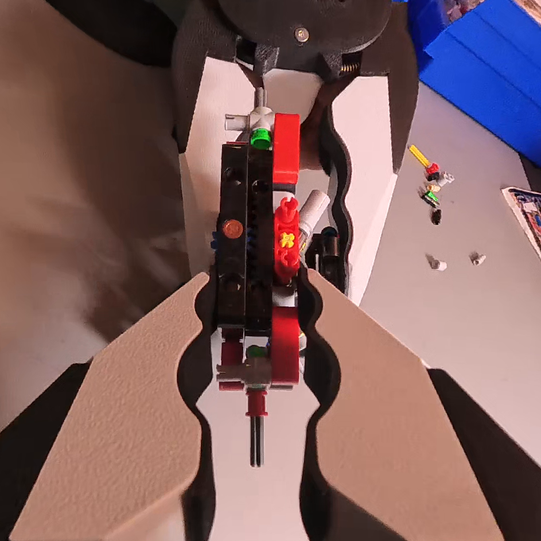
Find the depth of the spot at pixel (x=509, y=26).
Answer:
0.460 m
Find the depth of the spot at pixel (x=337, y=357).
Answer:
0.096 m
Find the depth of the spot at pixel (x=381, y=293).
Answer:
0.303 m
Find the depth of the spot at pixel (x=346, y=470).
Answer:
0.070 m
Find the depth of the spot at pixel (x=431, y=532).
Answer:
0.061 m
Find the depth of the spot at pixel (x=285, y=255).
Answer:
0.133 m
